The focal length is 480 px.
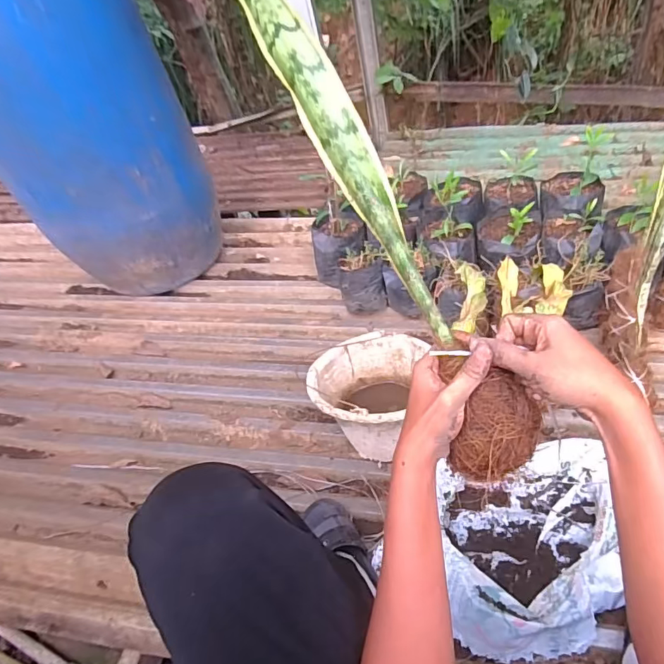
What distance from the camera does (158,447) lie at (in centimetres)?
108.8

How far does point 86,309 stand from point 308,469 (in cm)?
92.0

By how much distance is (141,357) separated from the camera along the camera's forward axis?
4.332 feet

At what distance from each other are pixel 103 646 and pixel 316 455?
0.47 meters

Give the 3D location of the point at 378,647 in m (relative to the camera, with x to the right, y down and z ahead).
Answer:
(0.038, 0.262, 0.359)

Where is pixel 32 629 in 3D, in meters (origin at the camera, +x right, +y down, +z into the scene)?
(-0.501, 0.514, 0.845)

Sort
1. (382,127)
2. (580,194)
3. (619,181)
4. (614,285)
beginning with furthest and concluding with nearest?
(382,127) → (619,181) → (580,194) → (614,285)

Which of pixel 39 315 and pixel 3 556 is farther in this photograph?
pixel 39 315

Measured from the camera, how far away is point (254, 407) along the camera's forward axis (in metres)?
1.10

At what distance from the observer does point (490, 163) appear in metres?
1.64

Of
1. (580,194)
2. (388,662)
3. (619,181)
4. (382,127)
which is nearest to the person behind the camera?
(388,662)

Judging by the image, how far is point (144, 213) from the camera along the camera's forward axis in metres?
1.32

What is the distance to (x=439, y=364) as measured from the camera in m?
0.44

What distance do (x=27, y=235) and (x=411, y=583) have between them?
196.4 cm

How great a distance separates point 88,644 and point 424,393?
771 millimetres

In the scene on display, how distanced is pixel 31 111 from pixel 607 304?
126.7cm

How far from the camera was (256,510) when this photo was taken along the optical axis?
0.37 m

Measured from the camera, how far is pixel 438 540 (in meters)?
0.40

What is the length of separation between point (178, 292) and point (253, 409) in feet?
1.82

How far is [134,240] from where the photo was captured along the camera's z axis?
137.1 cm

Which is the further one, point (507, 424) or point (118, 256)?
point (118, 256)

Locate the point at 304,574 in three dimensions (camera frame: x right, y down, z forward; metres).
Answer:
(-0.021, 0.196, 0.367)

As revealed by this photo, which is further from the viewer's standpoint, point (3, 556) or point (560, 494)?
point (3, 556)
